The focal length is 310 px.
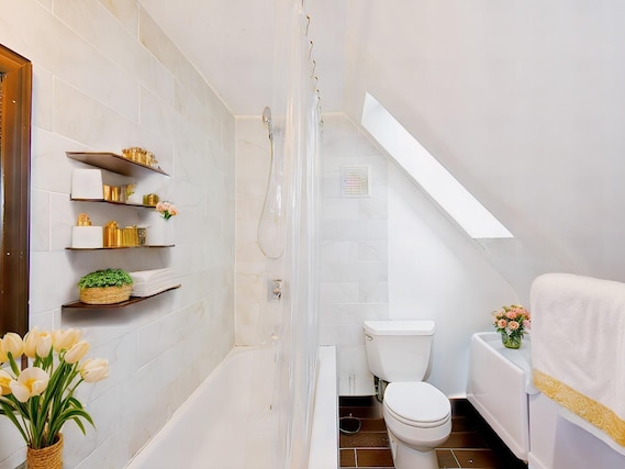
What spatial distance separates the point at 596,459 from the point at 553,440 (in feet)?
0.88

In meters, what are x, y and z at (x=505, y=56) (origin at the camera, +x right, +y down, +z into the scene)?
(0.53, -0.49, 0.82)

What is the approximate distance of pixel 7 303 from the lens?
2.58 feet

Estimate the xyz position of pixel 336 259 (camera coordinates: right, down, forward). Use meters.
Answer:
(0.19, 0.20, 2.37)

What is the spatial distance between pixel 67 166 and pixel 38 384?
640 millimetres

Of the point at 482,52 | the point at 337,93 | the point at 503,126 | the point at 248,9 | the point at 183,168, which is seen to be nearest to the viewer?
the point at 482,52

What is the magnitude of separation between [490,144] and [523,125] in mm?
221

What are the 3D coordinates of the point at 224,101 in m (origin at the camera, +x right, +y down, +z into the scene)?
(-0.62, -0.94, 2.20)

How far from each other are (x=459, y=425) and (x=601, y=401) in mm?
1529

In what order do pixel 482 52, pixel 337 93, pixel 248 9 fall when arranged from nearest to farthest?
pixel 482 52
pixel 248 9
pixel 337 93

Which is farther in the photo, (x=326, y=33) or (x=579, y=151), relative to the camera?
(x=326, y=33)

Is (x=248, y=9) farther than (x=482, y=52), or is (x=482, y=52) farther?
(x=248, y=9)

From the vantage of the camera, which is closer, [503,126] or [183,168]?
[503,126]

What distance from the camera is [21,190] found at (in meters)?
0.81

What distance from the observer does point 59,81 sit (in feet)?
3.09

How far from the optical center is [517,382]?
1.59 m

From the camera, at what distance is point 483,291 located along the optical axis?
2.26 metres

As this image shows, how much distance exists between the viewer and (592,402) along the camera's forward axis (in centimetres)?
92

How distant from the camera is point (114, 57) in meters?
1.16

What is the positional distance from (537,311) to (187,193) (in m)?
1.74

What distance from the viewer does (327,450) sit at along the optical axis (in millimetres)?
1141

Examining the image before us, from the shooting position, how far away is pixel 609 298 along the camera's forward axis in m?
0.86

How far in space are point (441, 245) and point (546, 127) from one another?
1.48 m
